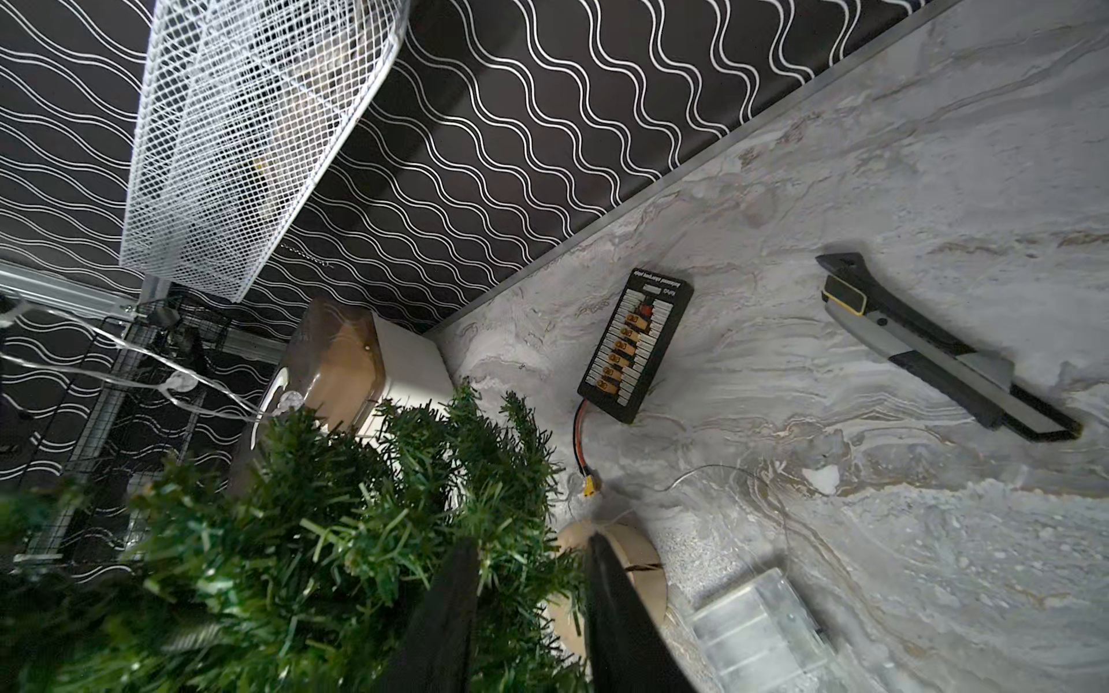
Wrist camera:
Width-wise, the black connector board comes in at 70mm.
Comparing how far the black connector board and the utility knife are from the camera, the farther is the black connector board.
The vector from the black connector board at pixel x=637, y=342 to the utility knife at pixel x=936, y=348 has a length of 213mm.
